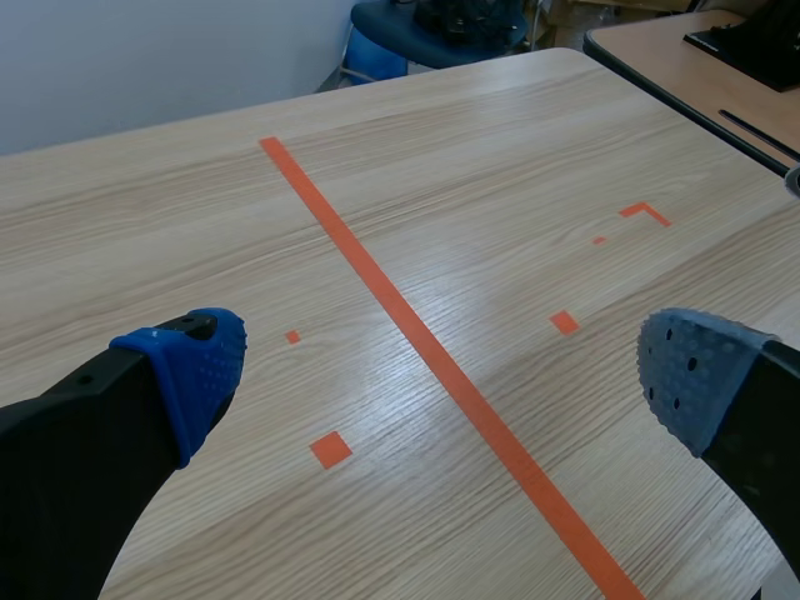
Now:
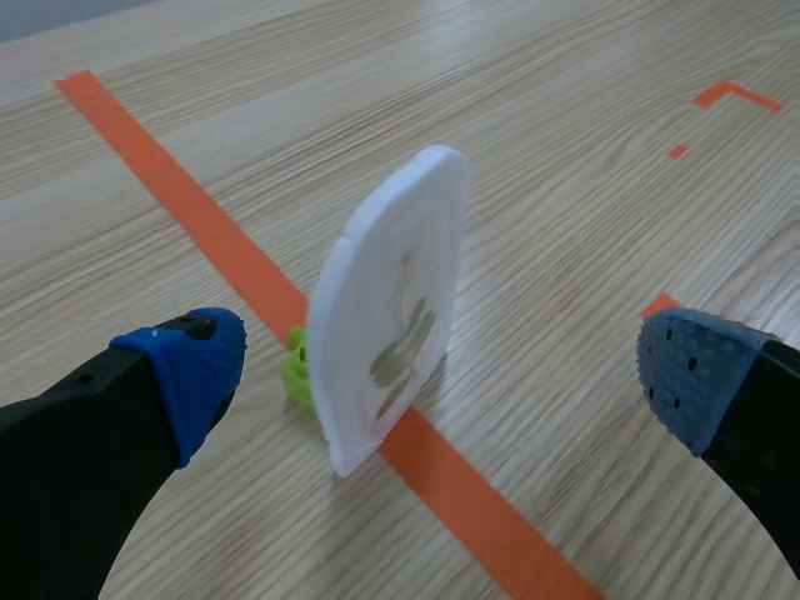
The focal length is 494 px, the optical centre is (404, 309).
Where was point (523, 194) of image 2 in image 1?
[506, 249]
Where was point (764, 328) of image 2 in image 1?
[610, 336]
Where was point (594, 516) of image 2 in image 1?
[503, 393]
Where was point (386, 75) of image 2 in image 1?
[443, 167]
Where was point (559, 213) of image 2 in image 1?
[522, 262]
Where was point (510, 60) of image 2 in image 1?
[518, 168]
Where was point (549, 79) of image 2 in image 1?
[538, 184]
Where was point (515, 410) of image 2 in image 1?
[479, 347]
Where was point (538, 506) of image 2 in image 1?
[480, 384]
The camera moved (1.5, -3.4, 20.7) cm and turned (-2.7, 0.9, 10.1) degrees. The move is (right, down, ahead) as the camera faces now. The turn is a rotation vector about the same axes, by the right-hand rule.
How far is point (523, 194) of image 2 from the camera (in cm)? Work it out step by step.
Match in image 1: (506, 249)
Lens distortion: small
Without the rotation = (506, 249) rotated by (2.7, -0.9, -10.1) degrees = (485, 209)
Disparity in x = 485 - 523 = -38 px
Pixels from centre = 485 - 404 = 81 px
Depth = (focal length · move right - pixels from centre · move ahead) / disparity = (494 · 1.5 - 81 · 20.7) / (-38) = (741 - 1676.7) / (-38) = -935.7 / (-38) = 24.6 cm
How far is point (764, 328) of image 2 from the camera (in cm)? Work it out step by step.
Match in image 1: (610, 336)
Lens distortion: small
Without the rotation = (610, 336) rotated by (2.7, -0.9, -10.1) degrees = (601, 277)
Disparity in x = 601 - 764 = -163 px
Pixels from centre = 601 - 404 = 197 px
Depth = (focal length · move right - pixels from centre · move ahead) / disparity = (494 · 1.5 - 197 · 20.7) / (-163) = (741 - 4077.9) / (-163) = -3336.9 / (-163) = 20.5 cm
